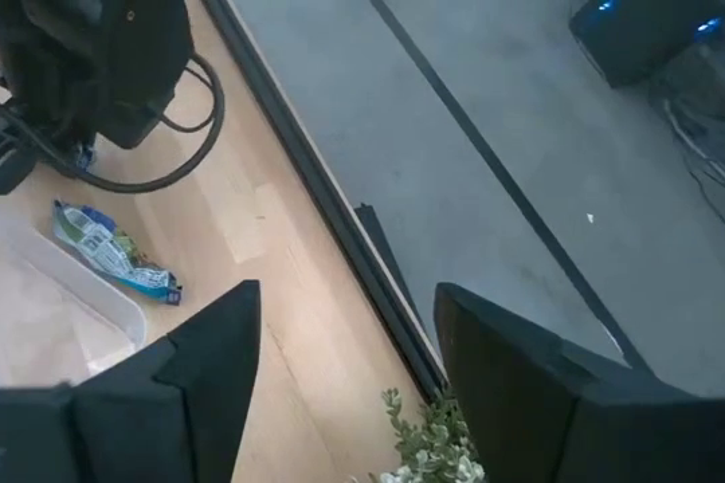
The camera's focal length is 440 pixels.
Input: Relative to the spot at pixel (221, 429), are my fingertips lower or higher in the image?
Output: higher
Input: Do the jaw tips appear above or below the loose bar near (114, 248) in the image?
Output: below
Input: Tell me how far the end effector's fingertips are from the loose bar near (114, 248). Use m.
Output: 0.300 m
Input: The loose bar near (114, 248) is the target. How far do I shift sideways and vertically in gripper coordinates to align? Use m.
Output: 0.168 m left and 0.076 m down
